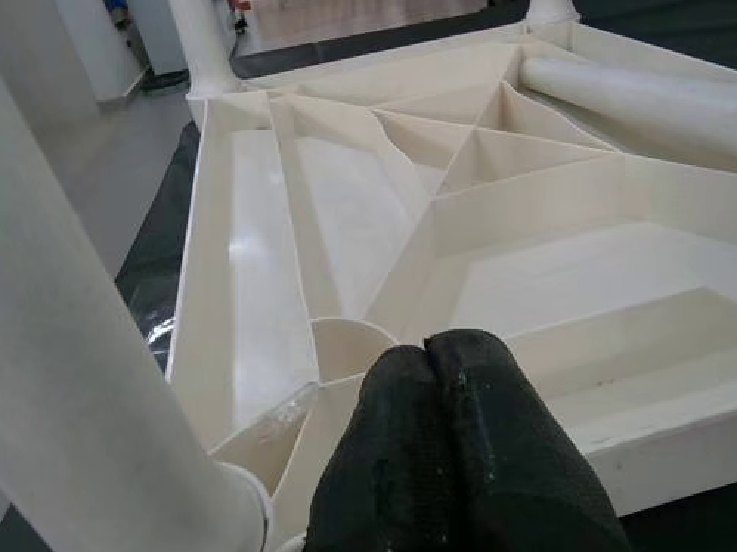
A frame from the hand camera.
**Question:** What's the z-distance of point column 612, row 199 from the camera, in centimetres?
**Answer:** Looks like 26.6 centimetres.

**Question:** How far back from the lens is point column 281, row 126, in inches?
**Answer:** Somewhere near 17.7 inches.

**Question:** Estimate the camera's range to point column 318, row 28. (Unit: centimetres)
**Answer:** Point column 318, row 28 sits about 126.2 centimetres away.

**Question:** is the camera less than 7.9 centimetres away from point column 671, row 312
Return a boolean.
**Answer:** false

